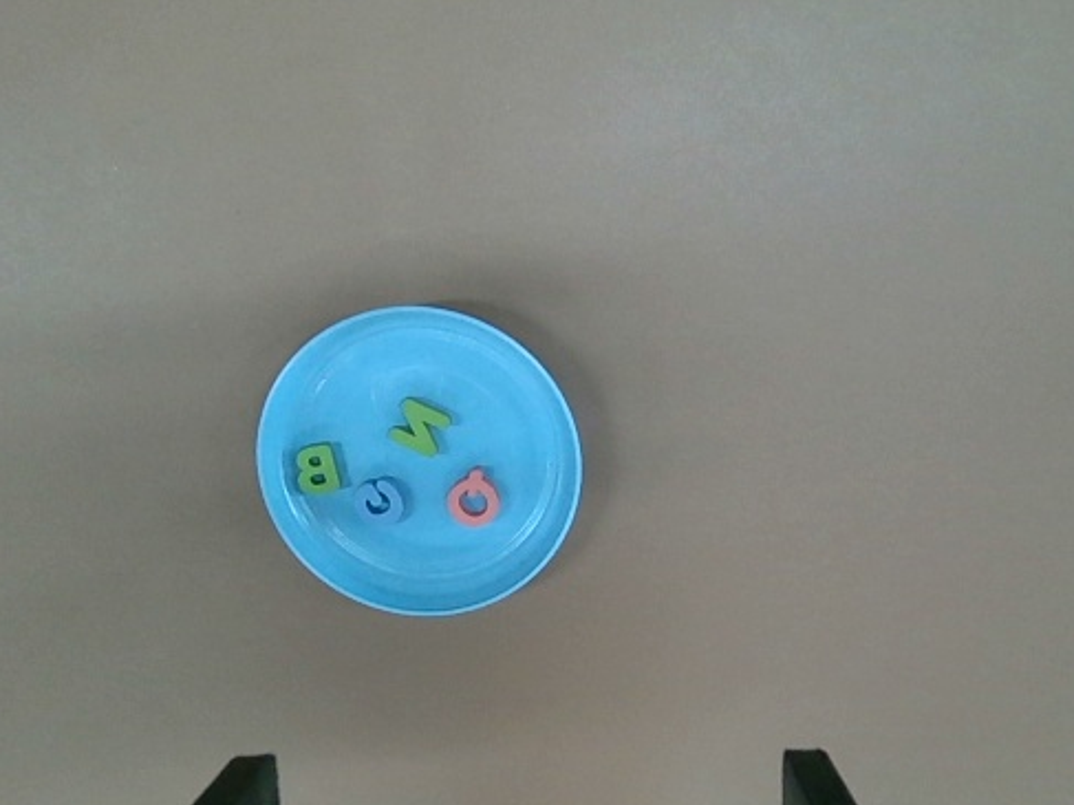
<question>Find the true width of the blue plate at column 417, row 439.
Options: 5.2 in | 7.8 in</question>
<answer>7.8 in</answer>
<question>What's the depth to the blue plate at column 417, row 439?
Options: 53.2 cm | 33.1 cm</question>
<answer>53.2 cm</answer>
